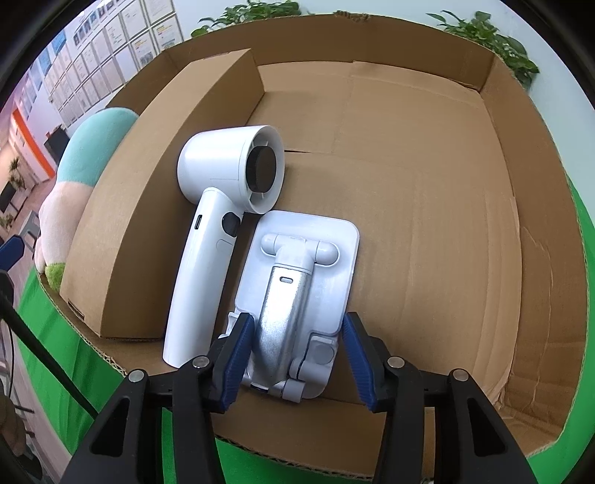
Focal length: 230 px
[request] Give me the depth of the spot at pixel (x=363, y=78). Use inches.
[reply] 7.4 in.
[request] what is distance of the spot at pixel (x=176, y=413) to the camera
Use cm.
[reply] 5.0 cm.
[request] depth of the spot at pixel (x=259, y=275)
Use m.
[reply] 0.135 m.
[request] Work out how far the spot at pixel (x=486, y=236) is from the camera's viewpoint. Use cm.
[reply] 12.6 cm.
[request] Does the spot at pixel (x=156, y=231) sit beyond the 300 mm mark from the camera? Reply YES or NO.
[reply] NO.
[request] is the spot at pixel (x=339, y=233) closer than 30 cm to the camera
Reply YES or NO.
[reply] YES.
